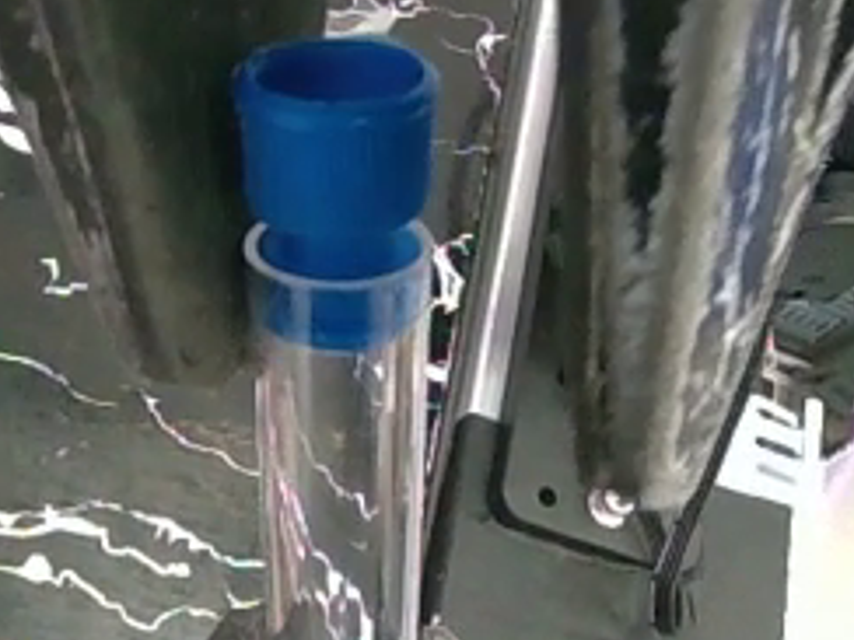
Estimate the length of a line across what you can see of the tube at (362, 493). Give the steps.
Real span ~ 1.2 cm
Endpoints: (264, 493), (421, 493)
Apparent span = 421 - 264 = 157 px
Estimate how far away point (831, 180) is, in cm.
32.3
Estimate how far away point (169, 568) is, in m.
0.369
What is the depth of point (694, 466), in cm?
8.2
